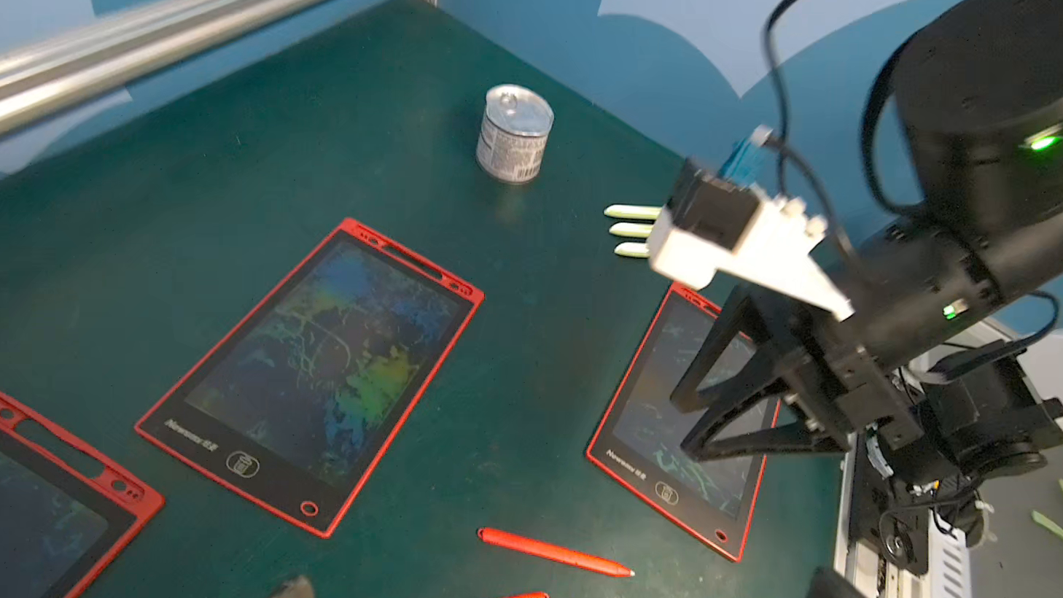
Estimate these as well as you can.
Input: Is the width of the can located at [518, 120] above 10 cm? (Y/N)
Output: N
Input: The can located at [518, 120] is how far from the camera? A rough figure will do.
Output: ~49 cm
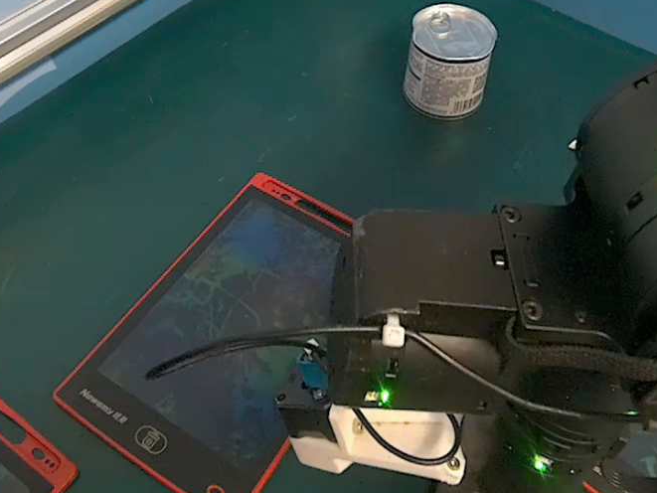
Input: The can located at [450, 45] is how far from the camera? A rough figure will do.
Output: ~55 cm
